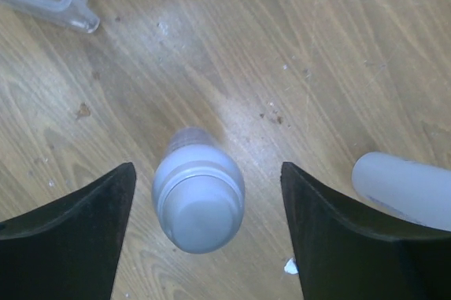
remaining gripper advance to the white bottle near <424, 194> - 1 cm
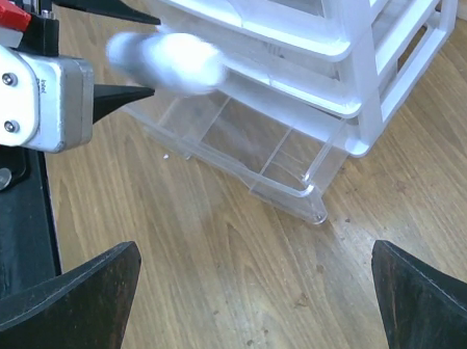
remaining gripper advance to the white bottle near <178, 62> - 16 cm
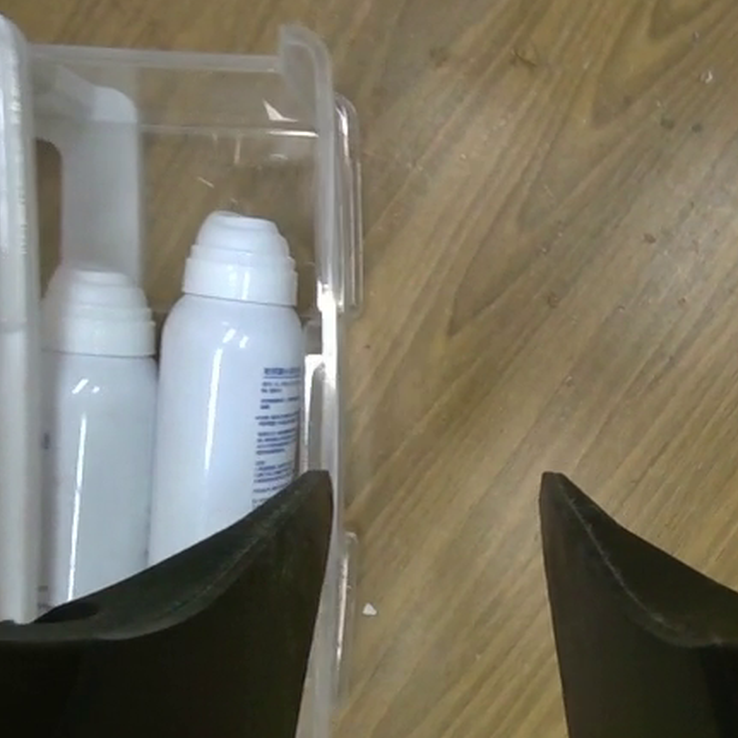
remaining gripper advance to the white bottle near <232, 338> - 6 cm
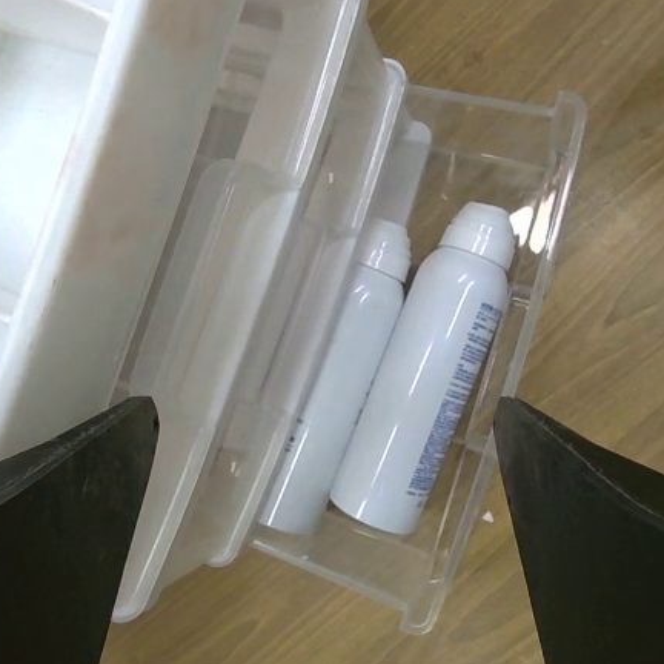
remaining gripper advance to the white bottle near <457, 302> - 10 cm
